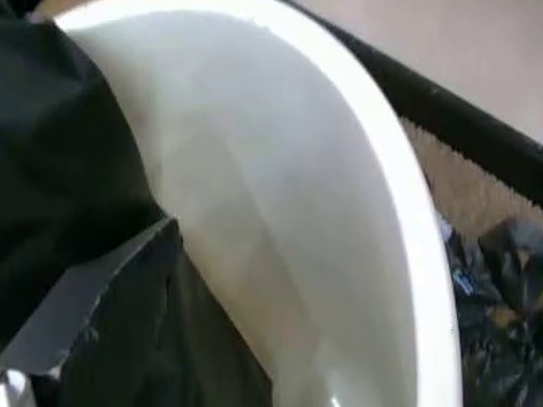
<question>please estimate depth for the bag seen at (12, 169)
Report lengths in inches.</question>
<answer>6.7 in</answer>
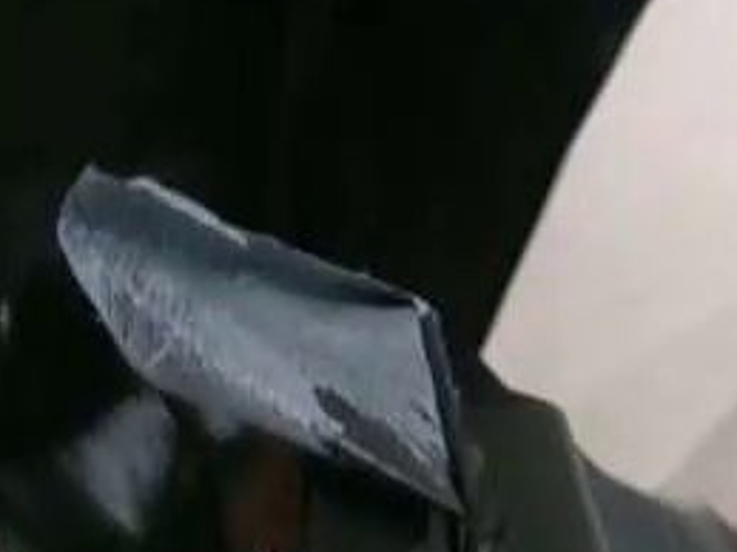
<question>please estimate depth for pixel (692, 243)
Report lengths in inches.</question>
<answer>23.2 in</answer>
